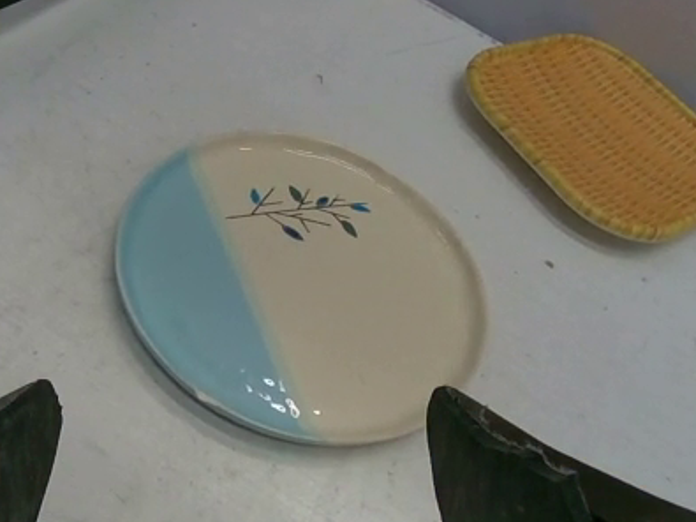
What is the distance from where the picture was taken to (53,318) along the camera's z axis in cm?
31.8

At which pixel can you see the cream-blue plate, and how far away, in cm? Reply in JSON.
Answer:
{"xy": [305, 281], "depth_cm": 37.7}

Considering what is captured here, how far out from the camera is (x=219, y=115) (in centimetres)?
45.1

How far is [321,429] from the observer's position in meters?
0.322

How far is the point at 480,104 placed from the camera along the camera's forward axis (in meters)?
0.517

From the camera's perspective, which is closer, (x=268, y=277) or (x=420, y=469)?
(x=420, y=469)

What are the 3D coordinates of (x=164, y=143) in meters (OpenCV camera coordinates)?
(-0.112, -0.071, 0.418)

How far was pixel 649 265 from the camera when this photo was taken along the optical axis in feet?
1.643

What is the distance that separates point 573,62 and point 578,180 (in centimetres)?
14.5

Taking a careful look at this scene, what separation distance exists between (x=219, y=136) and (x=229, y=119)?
0.123 ft

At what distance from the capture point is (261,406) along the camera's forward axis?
318 millimetres

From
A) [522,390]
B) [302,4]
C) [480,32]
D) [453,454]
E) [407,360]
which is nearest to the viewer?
[453,454]

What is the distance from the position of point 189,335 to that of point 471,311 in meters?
0.165

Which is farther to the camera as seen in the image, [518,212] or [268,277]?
[518,212]

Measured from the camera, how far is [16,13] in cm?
44.8

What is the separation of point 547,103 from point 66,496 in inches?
18.09

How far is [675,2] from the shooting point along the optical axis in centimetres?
59.1

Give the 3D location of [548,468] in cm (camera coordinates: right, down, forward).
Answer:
(2.8, 2.9, 9.7)
